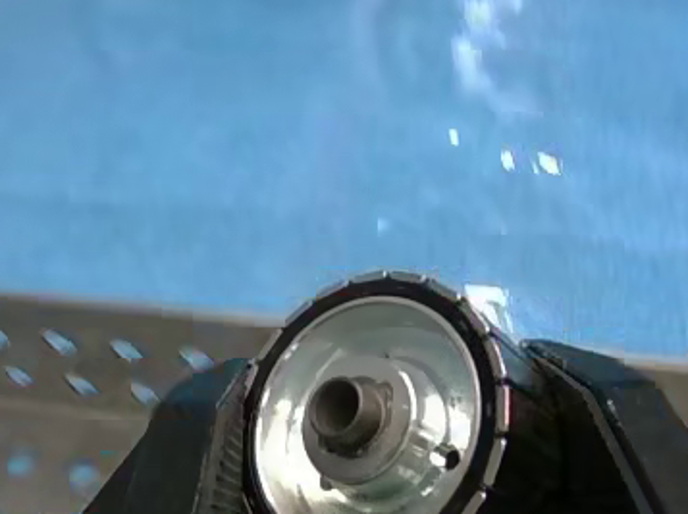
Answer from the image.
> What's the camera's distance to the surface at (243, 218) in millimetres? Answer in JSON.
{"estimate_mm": 205}
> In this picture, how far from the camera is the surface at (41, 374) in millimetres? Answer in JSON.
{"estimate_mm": 173}
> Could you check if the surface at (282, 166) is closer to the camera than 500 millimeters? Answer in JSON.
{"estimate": true}
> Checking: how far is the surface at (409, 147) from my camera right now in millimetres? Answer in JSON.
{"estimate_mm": 226}
